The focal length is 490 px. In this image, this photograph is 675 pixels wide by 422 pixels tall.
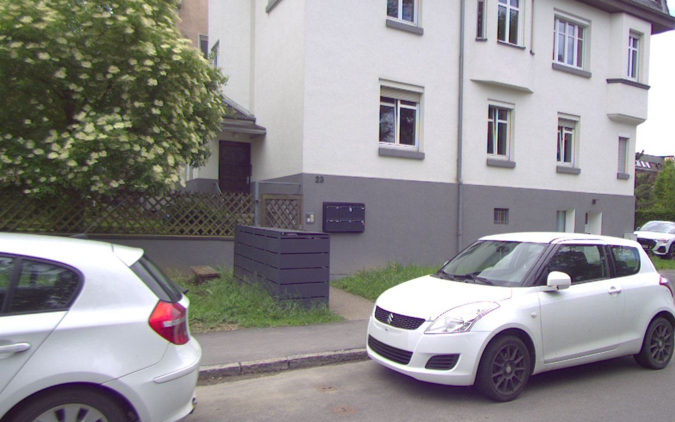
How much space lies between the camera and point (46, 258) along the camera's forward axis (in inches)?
382

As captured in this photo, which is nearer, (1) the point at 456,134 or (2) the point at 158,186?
(2) the point at 158,186

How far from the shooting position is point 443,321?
446 cm

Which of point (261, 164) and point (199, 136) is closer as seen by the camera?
point (199, 136)

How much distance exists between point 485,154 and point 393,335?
14.6m

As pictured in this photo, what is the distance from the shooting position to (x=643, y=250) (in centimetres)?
1937

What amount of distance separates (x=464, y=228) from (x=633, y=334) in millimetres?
9512

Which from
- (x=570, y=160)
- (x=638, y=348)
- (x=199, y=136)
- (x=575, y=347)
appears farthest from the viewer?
(x=570, y=160)

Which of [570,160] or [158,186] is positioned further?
[570,160]

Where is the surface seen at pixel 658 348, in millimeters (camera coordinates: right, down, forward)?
(3692, 1521, 5346)

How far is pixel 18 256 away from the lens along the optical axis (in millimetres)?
9507

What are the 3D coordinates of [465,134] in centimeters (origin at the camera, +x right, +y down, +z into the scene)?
(389, -220, 1468)

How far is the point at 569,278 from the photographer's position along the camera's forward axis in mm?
5369

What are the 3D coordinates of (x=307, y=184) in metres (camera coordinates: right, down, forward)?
(-0.73, -0.62, 12.33)

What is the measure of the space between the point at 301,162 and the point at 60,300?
949 centimetres

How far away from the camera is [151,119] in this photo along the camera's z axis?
9148 millimetres

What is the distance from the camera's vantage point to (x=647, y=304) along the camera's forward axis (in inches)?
207

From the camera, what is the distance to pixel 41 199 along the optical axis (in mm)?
9149

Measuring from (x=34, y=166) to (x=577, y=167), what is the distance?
1605 cm

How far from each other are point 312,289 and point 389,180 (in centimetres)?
649

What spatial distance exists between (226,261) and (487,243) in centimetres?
804

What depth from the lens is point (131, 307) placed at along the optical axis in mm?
3177

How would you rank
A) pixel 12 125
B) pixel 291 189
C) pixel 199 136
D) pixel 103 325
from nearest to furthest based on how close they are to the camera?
1. pixel 103 325
2. pixel 12 125
3. pixel 199 136
4. pixel 291 189
